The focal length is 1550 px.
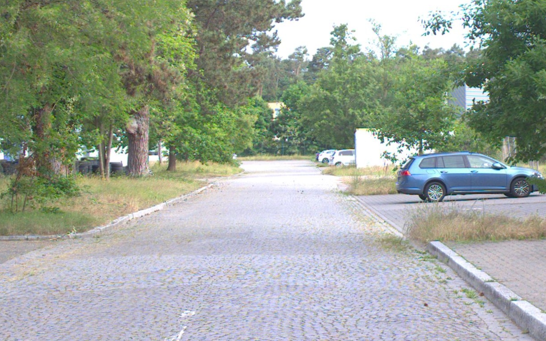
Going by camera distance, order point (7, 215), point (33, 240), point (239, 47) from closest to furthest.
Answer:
point (33, 240) → point (7, 215) → point (239, 47)

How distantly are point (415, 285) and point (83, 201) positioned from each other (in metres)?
20.0

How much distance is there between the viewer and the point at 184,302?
15.8 metres

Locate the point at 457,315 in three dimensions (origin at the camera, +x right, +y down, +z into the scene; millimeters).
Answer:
(1794, 1402, 14965)

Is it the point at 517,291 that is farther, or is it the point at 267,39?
the point at 267,39

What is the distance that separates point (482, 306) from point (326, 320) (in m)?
2.47

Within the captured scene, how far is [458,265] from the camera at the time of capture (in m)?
20.8

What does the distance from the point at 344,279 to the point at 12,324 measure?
17.8 ft

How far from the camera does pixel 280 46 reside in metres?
72.0

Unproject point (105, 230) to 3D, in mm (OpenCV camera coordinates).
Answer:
(-3344, 1194, 31050)

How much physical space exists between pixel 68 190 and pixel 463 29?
1120 cm

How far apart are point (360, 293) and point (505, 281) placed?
1650 millimetres

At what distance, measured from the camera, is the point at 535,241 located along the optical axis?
76.5ft

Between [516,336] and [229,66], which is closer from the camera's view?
[516,336]

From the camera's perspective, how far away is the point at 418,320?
14.4 m

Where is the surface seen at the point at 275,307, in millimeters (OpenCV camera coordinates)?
(24, 1343, 15209)

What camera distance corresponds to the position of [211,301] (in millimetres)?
15783

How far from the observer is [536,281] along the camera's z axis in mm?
16986

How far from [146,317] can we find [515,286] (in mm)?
4321

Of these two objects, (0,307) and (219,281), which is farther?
(219,281)

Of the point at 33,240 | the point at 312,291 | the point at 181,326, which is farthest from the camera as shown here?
the point at 33,240

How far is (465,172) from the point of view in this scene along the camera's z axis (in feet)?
152

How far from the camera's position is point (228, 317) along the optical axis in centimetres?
1421
